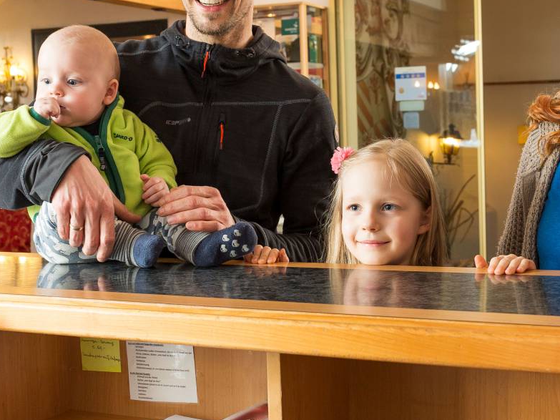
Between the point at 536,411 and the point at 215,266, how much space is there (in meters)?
0.72

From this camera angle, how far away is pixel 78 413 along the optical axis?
69.0 inches

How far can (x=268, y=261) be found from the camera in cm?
187

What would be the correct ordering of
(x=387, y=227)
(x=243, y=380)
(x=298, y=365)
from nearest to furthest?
(x=298, y=365), (x=243, y=380), (x=387, y=227)

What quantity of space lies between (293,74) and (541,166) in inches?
28.2

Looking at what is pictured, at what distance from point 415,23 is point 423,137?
2.49 feet

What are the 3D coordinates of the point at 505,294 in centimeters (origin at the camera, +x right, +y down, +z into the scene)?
(32, 12, 133)

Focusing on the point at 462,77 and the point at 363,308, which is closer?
the point at 363,308

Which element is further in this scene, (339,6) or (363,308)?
(339,6)

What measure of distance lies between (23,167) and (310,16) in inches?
185

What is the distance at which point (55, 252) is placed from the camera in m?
1.93

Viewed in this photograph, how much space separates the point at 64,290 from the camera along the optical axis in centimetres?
150

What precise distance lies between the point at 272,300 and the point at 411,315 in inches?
9.3

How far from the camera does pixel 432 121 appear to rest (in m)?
6.31

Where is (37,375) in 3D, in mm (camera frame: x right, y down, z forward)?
(-415, 285, 1701)

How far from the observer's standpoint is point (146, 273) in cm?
175

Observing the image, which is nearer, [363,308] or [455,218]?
[363,308]

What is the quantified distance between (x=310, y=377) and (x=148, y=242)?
0.57 meters

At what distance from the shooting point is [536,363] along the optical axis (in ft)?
3.46

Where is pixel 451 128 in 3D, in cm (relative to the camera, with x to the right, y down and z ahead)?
(114, -54, 623)

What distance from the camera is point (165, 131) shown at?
229 cm

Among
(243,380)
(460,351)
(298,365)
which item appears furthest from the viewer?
(243,380)

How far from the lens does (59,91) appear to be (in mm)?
2133
